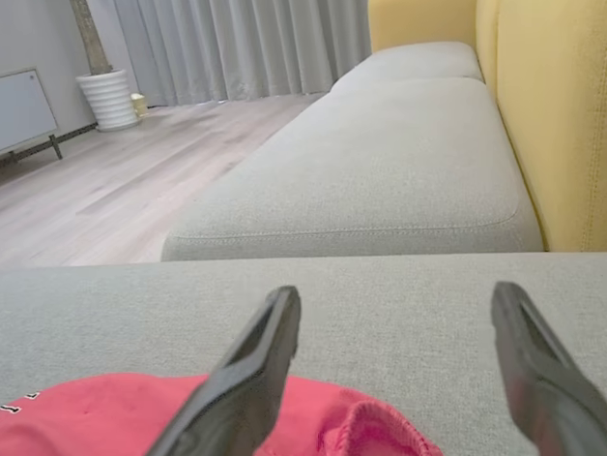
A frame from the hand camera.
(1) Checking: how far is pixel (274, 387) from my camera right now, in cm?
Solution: The camera is 8.8 centimeters from pixel (274, 387).
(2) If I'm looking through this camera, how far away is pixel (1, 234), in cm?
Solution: Maybe 195.8 centimeters.
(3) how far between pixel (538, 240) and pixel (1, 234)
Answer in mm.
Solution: It's about 1960 millimeters.
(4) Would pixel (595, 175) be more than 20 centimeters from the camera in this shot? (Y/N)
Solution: Y.
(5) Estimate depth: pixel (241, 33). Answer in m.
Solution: Maybe 3.880 meters.
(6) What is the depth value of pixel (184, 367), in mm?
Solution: Around 359 millimeters.
